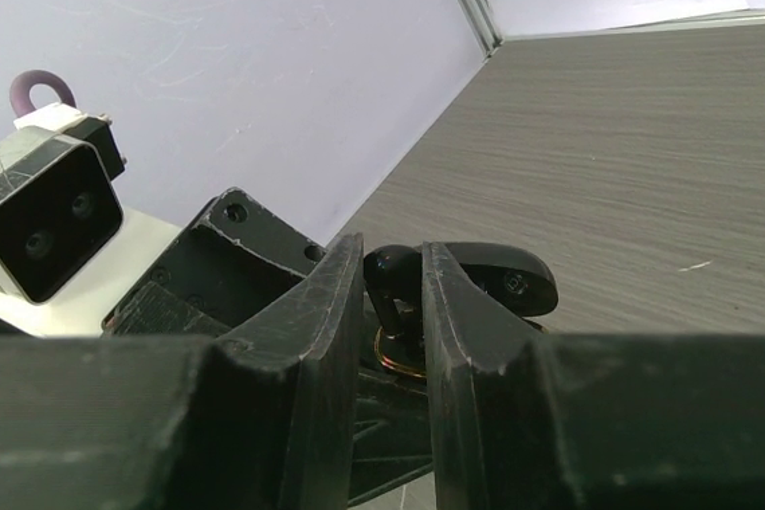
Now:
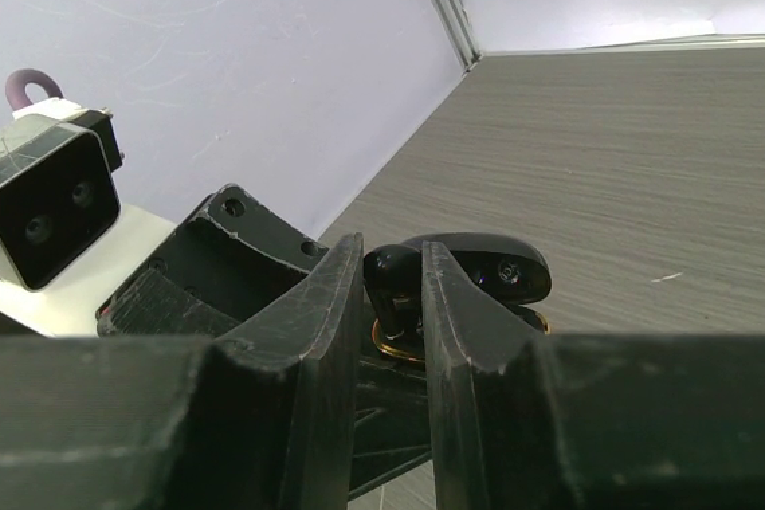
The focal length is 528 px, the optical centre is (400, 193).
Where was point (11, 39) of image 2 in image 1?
[34, 40]
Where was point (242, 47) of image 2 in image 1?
[259, 40]
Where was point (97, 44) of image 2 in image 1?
[117, 42]
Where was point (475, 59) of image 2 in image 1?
[497, 44]
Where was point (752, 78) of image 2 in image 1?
out of view
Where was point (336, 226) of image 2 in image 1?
[357, 217]
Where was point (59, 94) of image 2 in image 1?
[68, 96]
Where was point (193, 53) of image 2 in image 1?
[212, 47]
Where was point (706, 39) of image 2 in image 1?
[738, 15]
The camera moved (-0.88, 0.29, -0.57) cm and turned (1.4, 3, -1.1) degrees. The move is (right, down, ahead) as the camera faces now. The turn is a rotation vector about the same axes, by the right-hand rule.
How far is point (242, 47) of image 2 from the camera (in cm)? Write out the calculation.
Same point in image 1: (259, 40)
Lens distortion: small
With the camera's turn undone = (259, 40) rotated by (-1.4, -3, 1.1) degrees = (233, 49)
Disparity in x = 233 − 242 = -9 px, too small to triangulate
Depth by eye ≈ 66.3 cm
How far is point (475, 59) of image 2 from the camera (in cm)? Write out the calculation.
Same point in image 1: (497, 44)
Lens distortion: small
With the camera's turn undone = (497, 44) rotated by (-1.4, -3, 1.1) degrees = (471, 61)
Disparity in x = 471 − 475 = -4 px, too small to triangulate
Depth by eye ≈ 91.8 cm
